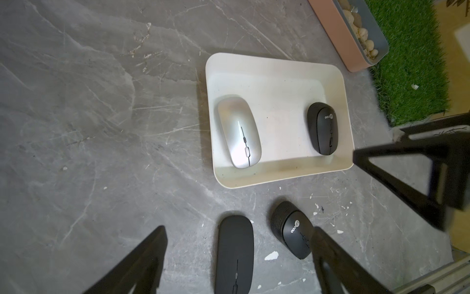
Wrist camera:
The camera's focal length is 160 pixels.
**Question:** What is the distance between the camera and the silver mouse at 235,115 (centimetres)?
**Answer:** 26.0 centimetres

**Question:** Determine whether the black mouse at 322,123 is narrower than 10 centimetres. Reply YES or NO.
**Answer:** YES

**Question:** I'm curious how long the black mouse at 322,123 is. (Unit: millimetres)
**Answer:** 98 millimetres

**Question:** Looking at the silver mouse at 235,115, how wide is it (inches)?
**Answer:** 2.2 inches

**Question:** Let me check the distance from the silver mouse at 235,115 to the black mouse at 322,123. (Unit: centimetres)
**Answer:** 17.2 centimetres

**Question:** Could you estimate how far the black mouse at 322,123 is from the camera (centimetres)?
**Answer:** 31.2 centimetres

